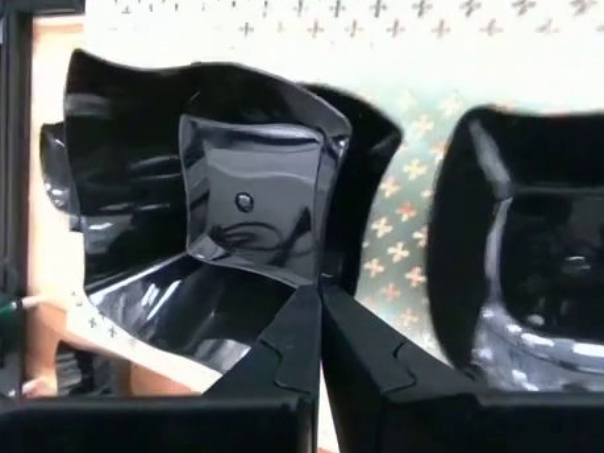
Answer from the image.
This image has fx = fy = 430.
From the lens, the surface at (105, 444) is about 35 mm away.
The z-distance from the camera to the surface at (53, 357) is 474 mm.
For the surface at (433, 11) versus the surface at (0, 57), the deeper object is the surface at (0, 57).
